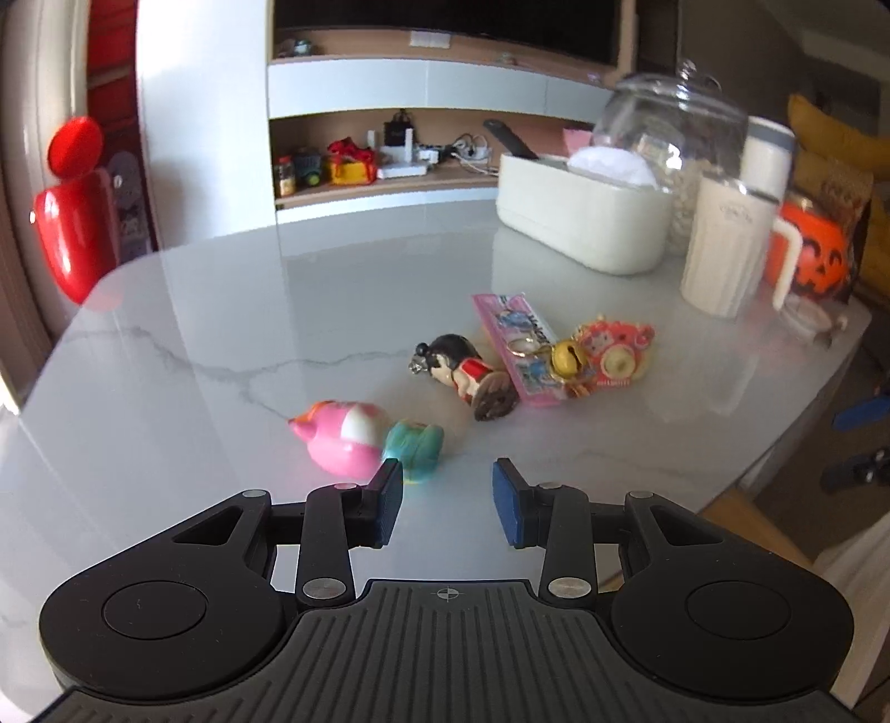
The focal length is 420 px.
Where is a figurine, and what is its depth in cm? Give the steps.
Location: (449, 360)
Opposite edges: (422, 343), (512, 409)
Size in the image = √((512 - 422)² + (409 - 343)²) = 112 px
True size ≈ 7.0 cm
Depth = focal length × true size / size in the image = 420 × 7.0 / 112 = 26.2 cm
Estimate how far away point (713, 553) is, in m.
0.061
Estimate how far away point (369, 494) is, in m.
0.100
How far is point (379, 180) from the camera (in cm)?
156.9
